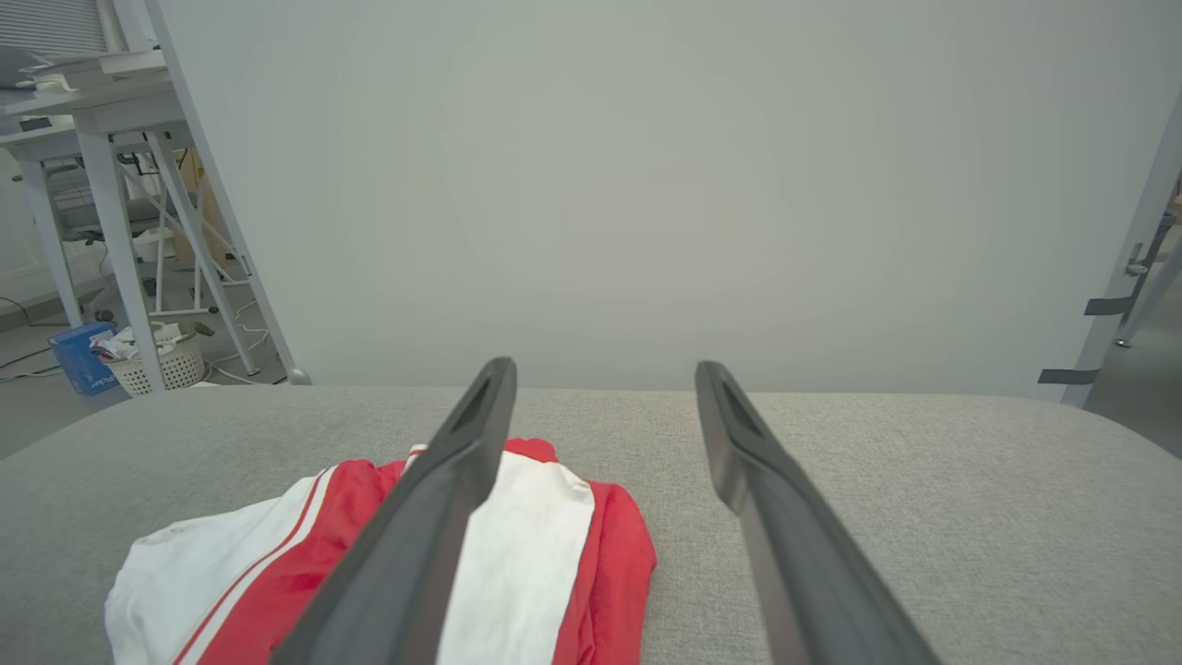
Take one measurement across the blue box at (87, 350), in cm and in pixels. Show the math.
Real size ≈ 20.5 cm
Edge pixels: (79, 327), (101, 391)
Size in the image = sqrt((101 - 79)^2 + (391 - 327)^2) = 68 px
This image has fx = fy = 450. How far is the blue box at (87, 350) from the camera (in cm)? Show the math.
Depth = focal length * real size / size in the image = 450 * 20.5 / 68 = 135.7 cm
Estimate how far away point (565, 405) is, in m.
0.430
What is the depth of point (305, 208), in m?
0.673
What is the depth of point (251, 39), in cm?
58.2
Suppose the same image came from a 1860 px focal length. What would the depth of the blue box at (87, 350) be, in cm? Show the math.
Depth = focal length * real size / size in the image = 1860 * 20.5 / 68 = 560.7 cm
